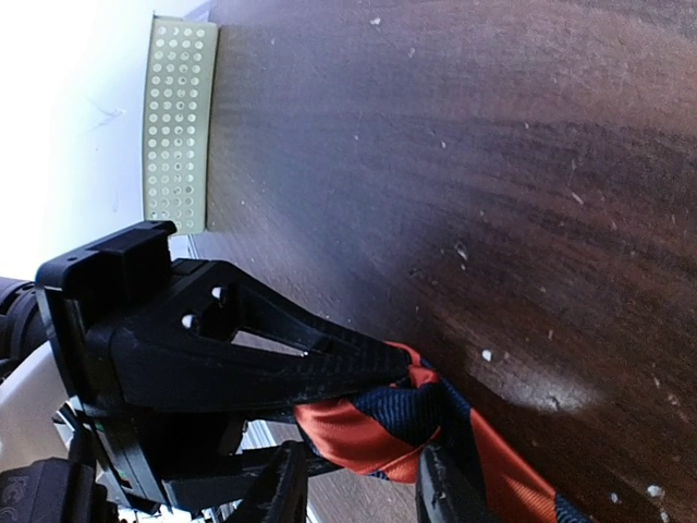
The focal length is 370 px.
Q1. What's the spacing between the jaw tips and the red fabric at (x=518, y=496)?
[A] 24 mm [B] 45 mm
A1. B

